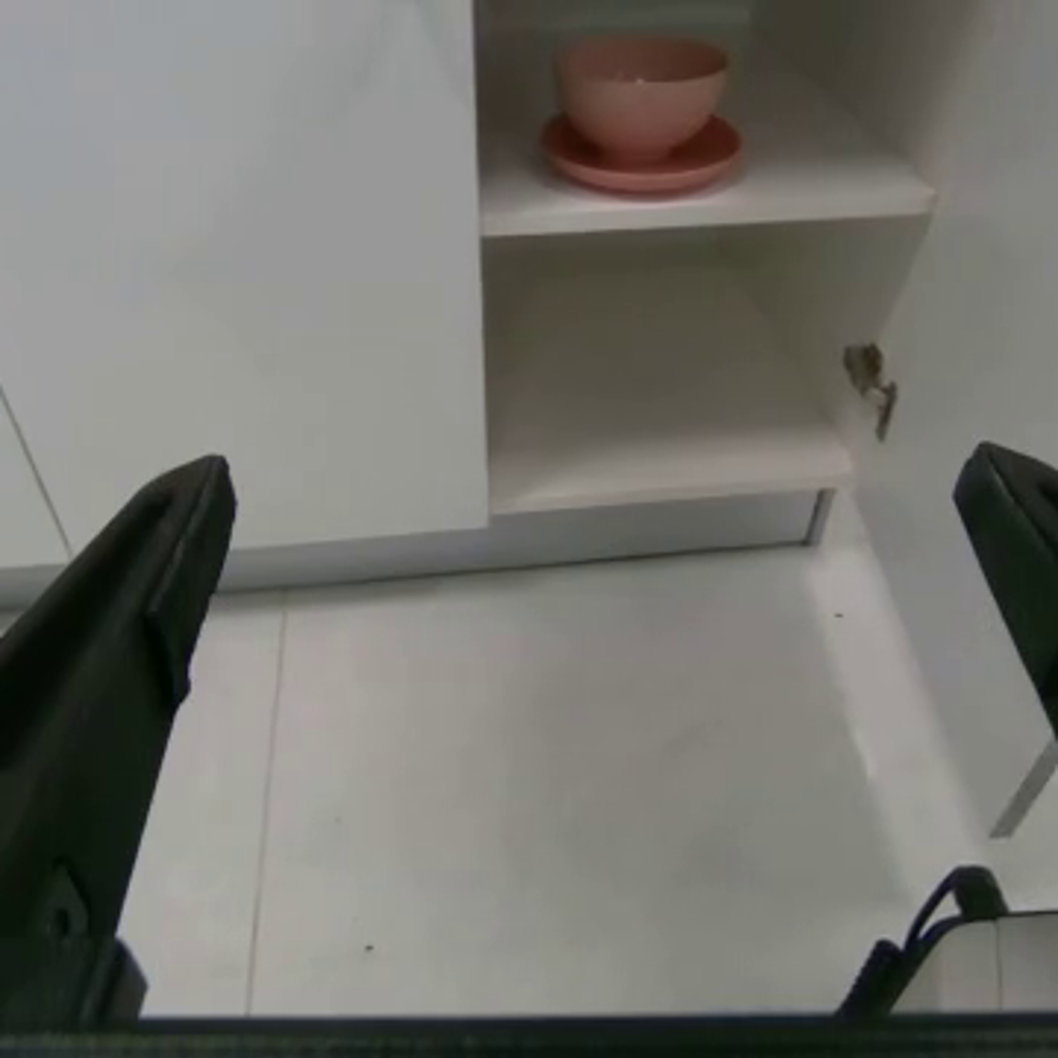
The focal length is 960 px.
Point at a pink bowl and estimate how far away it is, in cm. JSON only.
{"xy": [650, 104], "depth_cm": 74.6}
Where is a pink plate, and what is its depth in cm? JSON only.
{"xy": [697, 163], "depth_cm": 77.1}
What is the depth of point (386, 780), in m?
0.831
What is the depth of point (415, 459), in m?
0.853
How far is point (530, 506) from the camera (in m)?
0.928
